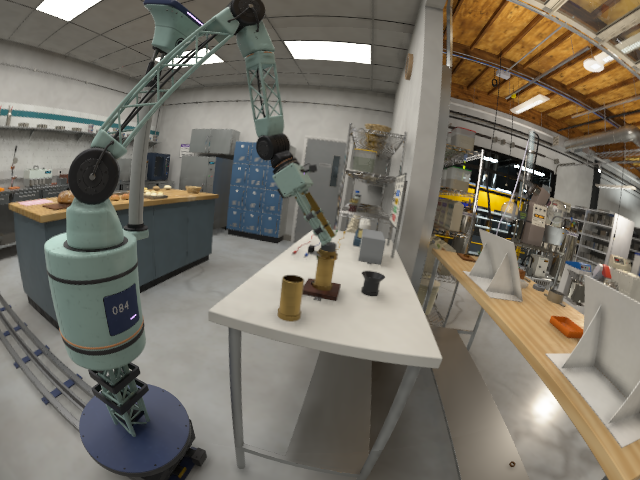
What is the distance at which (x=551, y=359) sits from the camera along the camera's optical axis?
0.542 m

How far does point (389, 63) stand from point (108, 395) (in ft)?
14.270

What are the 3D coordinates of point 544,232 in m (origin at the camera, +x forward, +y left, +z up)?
(2.878, -3.123, 0.104)

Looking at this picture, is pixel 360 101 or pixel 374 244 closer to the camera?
pixel 374 244

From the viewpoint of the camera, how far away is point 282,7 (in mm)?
2129

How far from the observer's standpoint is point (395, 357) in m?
0.601

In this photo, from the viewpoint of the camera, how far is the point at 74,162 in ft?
1.423

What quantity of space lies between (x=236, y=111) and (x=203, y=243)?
10.594 feet

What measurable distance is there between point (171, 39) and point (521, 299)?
173.2 centimetres

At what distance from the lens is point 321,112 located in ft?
15.560

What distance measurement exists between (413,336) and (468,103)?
727.0cm

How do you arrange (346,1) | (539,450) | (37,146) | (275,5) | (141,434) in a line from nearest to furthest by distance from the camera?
(141,434), (539,450), (346,1), (275,5), (37,146)

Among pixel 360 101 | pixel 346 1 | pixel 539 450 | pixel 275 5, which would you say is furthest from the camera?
pixel 360 101

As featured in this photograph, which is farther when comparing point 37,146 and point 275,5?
point 37,146

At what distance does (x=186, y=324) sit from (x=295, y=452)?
4.813ft

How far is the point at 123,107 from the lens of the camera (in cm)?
49.5

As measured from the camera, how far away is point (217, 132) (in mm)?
4805

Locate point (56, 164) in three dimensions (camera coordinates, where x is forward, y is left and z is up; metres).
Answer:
(2.909, 4.439, 1.272)

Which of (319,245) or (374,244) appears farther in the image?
(319,245)

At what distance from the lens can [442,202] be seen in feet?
8.134

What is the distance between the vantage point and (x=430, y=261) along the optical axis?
220.9 cm

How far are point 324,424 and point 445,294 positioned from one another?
9.805ft

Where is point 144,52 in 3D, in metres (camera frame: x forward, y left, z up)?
(2.978, 2.816, 3.008)
